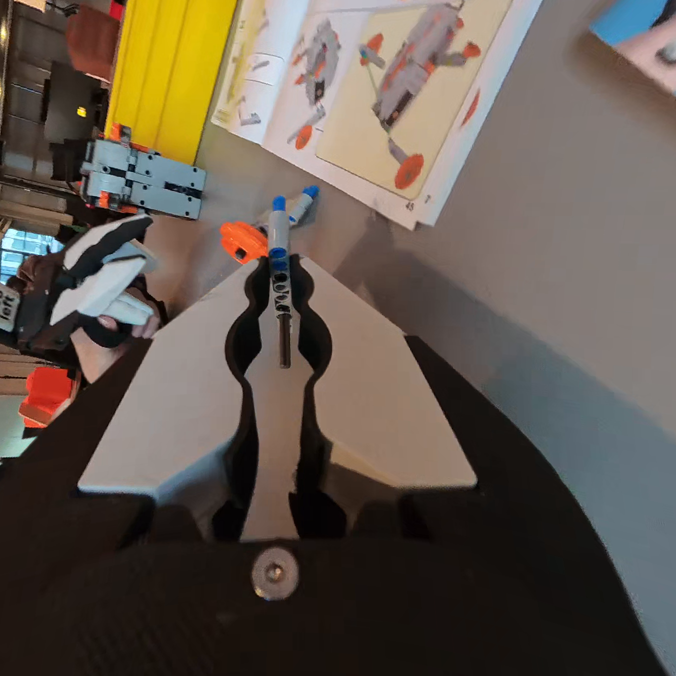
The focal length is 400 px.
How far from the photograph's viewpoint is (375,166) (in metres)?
0.175

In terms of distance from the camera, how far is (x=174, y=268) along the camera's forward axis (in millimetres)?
489

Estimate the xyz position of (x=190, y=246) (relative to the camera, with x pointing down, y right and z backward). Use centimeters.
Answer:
(-10.6, -17.3, -43.1)

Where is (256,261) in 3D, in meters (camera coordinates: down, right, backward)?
(-0.025, -0.027, -0.121)

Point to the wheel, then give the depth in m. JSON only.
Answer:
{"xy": [241, 239], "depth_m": 0.229}

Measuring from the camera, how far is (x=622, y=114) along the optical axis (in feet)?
0.341

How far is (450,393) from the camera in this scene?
86 millimetres

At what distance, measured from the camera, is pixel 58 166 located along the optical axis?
1677mm

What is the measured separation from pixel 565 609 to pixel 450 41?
0.169m

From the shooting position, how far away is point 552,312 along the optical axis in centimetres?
11.5

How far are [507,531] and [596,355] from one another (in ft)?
0.196

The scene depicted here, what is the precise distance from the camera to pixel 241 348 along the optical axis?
99 mm

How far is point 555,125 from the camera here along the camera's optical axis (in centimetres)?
11.6

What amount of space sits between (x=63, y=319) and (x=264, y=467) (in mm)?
184

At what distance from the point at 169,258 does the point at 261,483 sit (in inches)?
15.55
